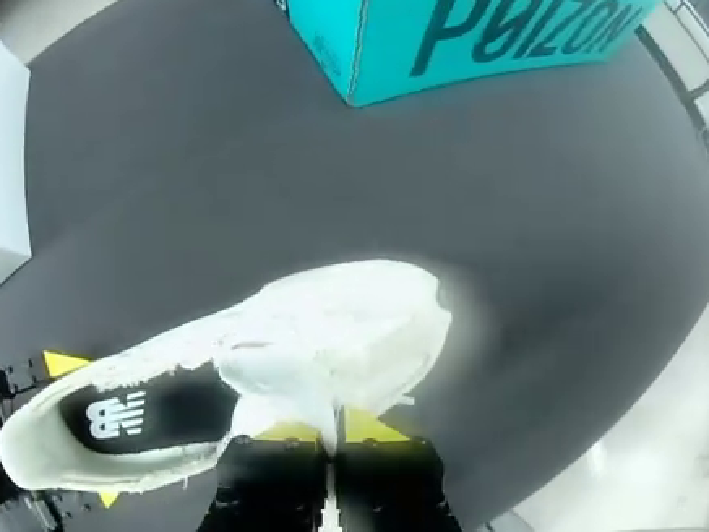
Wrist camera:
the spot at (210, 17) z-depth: 27 cm.
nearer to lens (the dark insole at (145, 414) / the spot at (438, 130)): The dark insole at (145, 414).
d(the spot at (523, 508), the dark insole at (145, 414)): 135 cm.
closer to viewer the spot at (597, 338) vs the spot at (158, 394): The spot at (158, 394).
